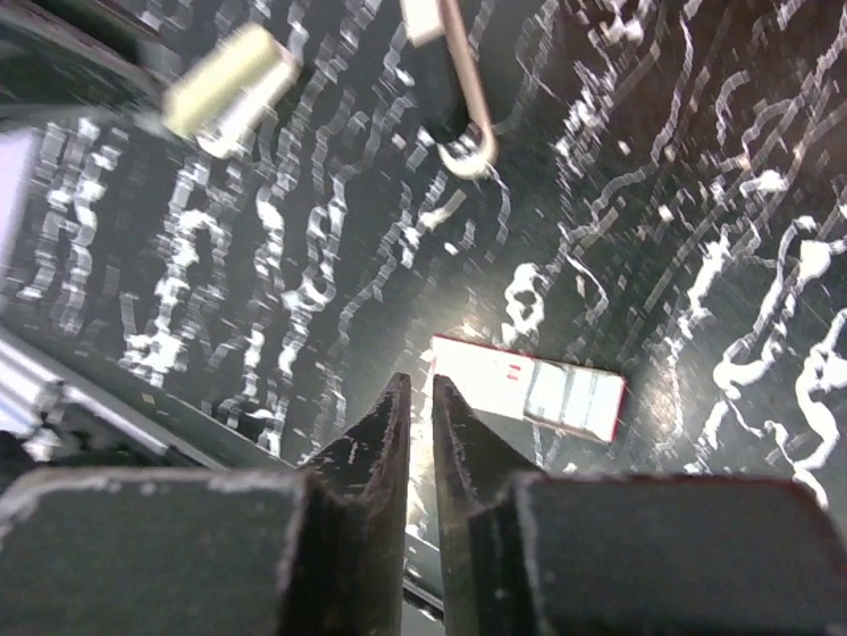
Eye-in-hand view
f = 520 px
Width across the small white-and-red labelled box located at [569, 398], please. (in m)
The estimated width of the small white-and-red labelled box located at [569, 398] is 0.040 m.
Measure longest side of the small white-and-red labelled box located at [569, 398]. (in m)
At full length, the small white-and-red labelled box located at [569, 398] measures close to 0.119 m.
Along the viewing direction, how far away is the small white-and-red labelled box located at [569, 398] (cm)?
In this image, the depth of the small white-and-red labelled box located at [569, 398] is roughly 31.9 cm.
